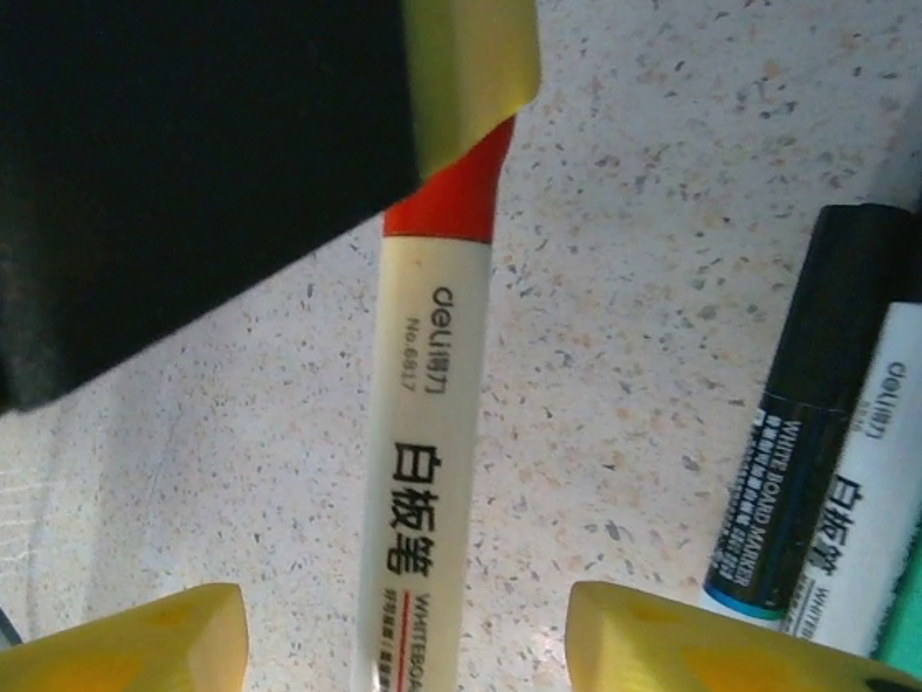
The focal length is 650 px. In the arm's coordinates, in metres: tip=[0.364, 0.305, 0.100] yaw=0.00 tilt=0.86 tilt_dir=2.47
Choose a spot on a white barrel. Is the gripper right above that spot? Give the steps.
White barrel: pixel (423, 468)
Where the gripper would land: (405, 615)
Error right in the image ≈ 0.007 m
Error up in the image ≈ 0.022 m
Image right, in the arm's axes = (cos(yaw), sin(yaw)) = (cos(0.00), sin(0.00)) = (1.000, 0.000)
Image up, in the arm's axes = (-sin(yaw), cos(yaw)) = (0.000, 1.000)
Move = error right × image right + error up × image up = 0.007 × (1.000, 0.000) + 0.022 × (0.000, 1.000) = (0.007, 0.022) m
New position = tip + move = (0.364, 0.305) + (0.007, 0.022) = (0.371, 0.327) m
Distance to move = √(0.007² + 0.022²) = 0.023 m
Lined up (within 0.02 m)? 0.023 ≥ 0.02, so no
